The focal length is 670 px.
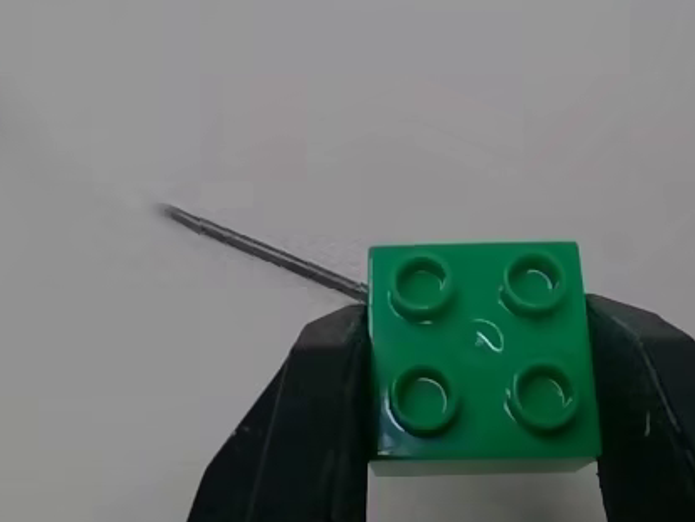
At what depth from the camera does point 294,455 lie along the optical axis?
0.216 ft

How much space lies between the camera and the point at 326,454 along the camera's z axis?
6.6 centimetres

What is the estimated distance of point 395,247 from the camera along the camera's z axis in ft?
0.299

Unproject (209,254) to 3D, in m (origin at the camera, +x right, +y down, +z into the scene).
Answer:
(-0.032, -0.002, 0.160)

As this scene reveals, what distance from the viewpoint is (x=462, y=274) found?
0.292ft

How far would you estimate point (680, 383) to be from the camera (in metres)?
0.067

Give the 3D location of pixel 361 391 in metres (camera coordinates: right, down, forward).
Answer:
(0.002, 0.015, 0.079)

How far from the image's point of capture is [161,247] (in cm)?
16.0

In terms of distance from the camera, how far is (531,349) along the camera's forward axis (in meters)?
0.085

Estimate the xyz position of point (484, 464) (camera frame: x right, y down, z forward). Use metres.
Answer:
(0.017, 0.026, 0.083)

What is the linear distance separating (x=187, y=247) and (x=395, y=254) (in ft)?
0.271

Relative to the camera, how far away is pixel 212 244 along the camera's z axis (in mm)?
161

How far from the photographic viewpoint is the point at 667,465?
0.206 ft
